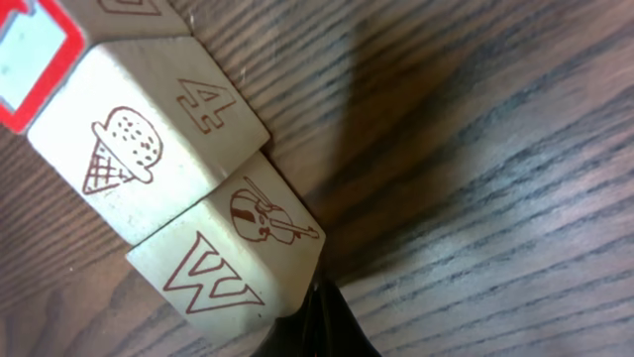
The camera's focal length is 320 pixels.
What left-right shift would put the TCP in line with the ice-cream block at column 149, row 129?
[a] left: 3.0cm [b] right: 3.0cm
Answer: a
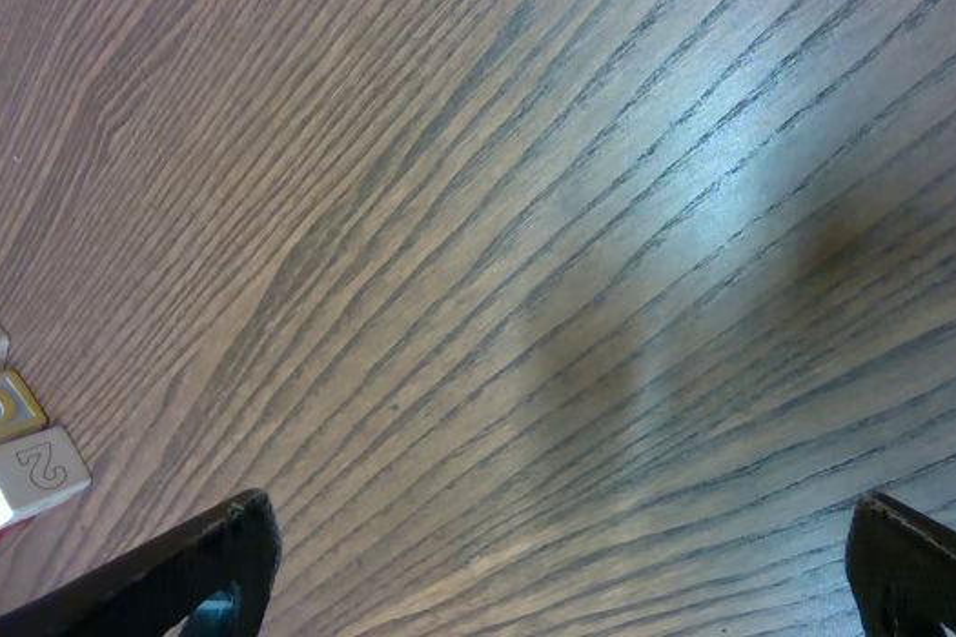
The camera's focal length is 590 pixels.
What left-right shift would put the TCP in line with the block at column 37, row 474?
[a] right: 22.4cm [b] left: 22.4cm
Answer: b
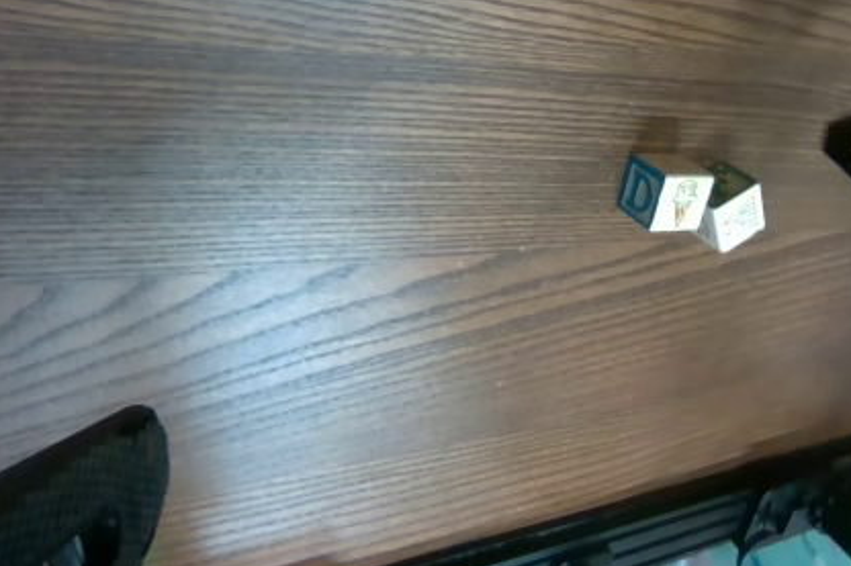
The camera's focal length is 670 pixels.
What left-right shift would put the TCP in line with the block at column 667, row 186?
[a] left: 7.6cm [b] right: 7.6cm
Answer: b
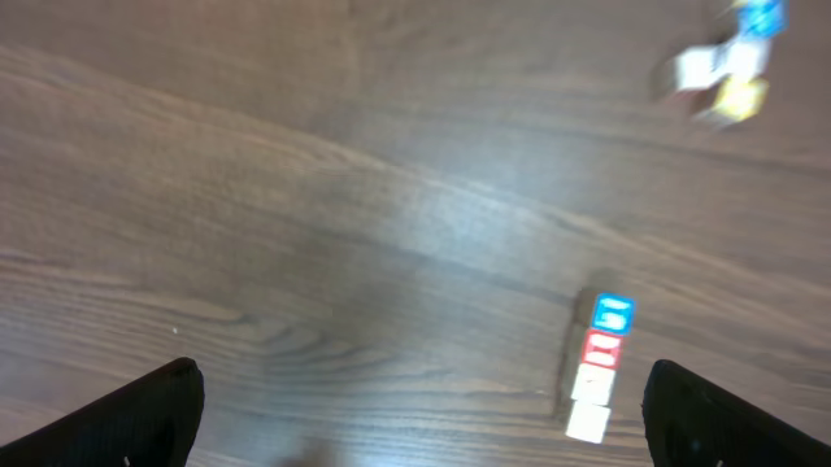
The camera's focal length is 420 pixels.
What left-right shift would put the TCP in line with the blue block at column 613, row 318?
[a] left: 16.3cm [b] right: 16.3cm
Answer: b
